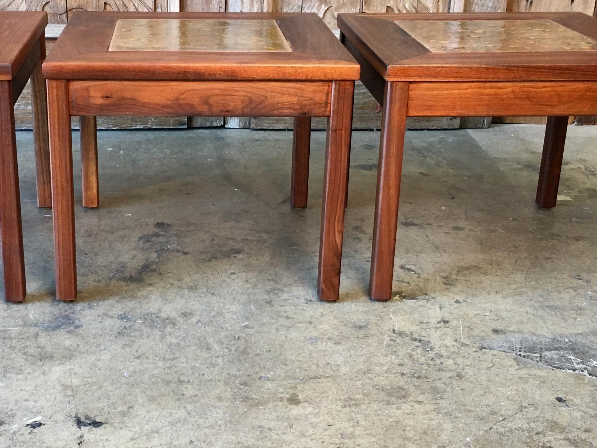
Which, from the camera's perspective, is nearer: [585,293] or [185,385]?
[185,385]

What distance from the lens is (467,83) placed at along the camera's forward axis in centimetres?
191

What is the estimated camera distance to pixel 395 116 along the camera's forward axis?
1.92 meters

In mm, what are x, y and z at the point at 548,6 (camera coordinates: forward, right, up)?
(3263, 875, 766)

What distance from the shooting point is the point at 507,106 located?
1.96m

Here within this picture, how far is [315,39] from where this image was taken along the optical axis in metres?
2.09

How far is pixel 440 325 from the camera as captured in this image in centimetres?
200

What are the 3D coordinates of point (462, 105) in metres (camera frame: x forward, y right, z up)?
(1.94, 0.34, 0.25)

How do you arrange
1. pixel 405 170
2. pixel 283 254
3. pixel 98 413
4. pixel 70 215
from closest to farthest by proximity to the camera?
1. pixel 98 413
2. pixel 70 215
3. pixel 283 254
4. pixel 405 170

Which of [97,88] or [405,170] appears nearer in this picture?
[97,88]

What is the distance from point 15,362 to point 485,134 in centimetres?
212

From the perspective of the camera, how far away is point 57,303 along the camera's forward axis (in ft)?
6.54

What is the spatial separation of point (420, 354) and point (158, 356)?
1.76 feet

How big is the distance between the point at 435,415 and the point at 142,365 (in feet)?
1.87

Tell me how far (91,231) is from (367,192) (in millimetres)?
860

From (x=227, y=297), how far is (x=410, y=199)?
856 millimetres

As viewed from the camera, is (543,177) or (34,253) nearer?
(34,253)

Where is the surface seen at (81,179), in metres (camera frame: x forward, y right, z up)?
(2.62, -0.64, 0.13)

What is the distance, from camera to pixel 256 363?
71.0 inches

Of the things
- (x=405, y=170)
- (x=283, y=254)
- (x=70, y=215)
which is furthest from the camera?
(x=405, y=170)

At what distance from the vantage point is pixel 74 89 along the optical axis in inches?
71.5

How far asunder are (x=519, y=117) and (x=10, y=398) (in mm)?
2473

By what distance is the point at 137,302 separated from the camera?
6.62 feet
